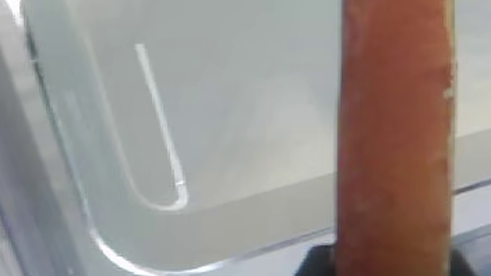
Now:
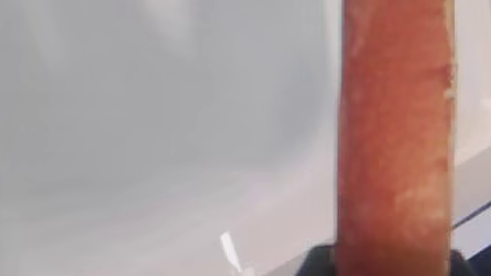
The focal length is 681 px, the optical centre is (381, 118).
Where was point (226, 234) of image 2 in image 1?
hidden
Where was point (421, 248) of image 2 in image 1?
moved
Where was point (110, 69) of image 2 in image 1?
out of view
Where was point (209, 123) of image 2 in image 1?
out of view
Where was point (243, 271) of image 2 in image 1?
hidden
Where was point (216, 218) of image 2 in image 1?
hidden
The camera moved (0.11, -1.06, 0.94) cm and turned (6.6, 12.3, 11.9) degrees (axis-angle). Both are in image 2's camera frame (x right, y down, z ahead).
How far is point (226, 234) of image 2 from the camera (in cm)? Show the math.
Same point in image 1: hidden, so can't triangulate
Estimated depth ≈ 24.0 cm
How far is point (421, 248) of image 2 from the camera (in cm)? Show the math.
Same point in image 1: it moved, so can't triangulate
Estimated depth ≈ 9.0 cm
